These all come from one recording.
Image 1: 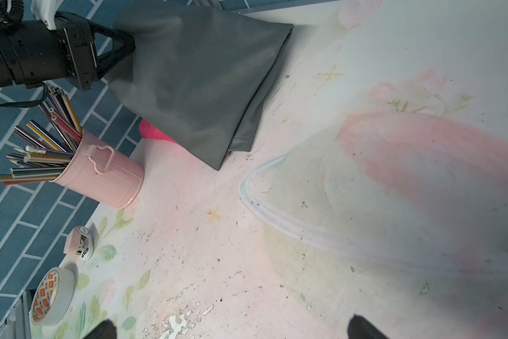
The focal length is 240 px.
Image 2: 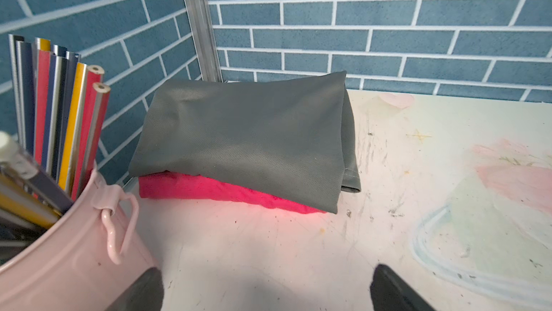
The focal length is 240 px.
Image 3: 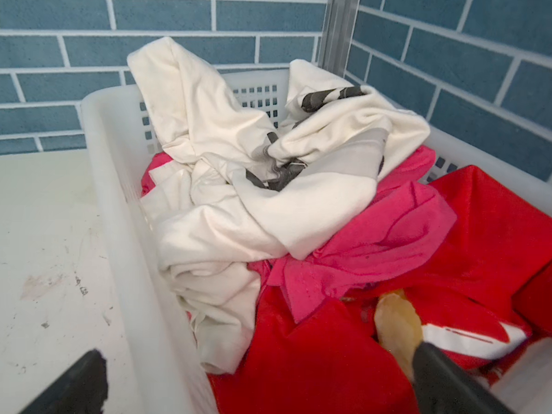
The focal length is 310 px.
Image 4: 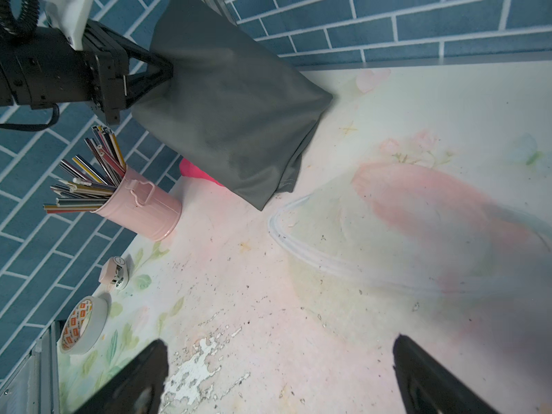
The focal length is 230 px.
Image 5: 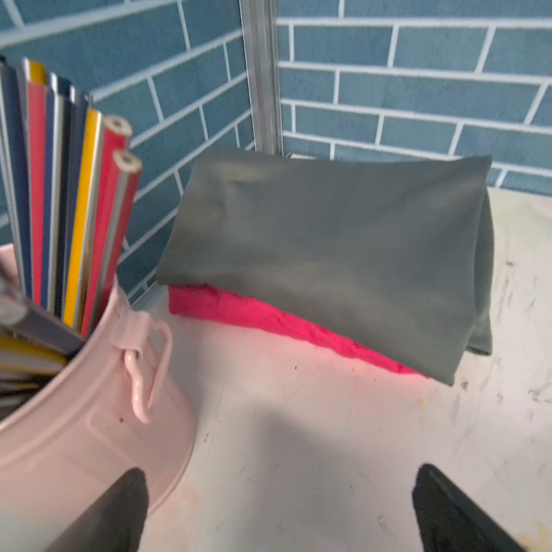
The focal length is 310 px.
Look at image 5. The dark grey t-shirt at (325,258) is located 5.5 in from the end effector's fingertips.
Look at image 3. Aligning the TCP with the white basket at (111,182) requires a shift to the left.
